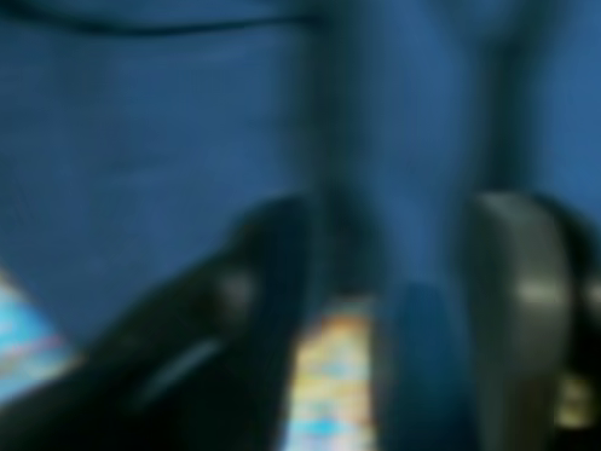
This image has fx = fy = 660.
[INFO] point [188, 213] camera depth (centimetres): 20.4
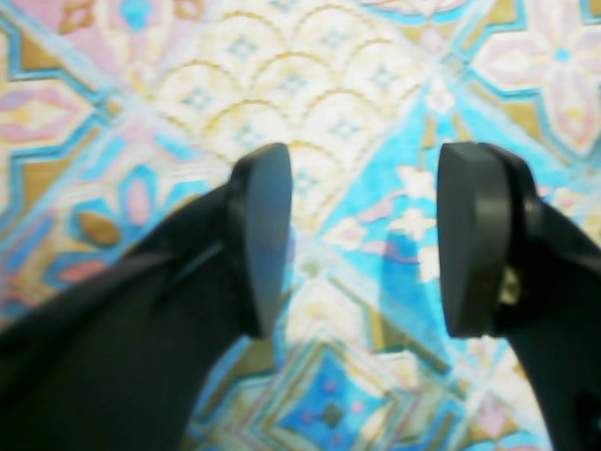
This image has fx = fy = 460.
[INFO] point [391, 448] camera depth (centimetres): 17.0
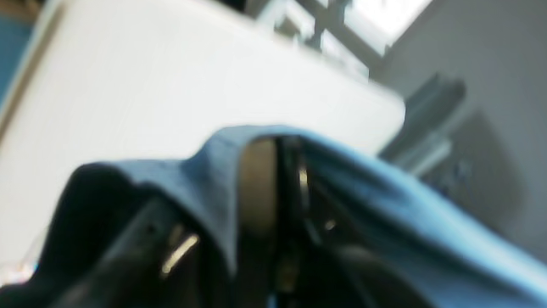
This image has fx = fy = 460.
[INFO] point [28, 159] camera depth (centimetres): 50.9
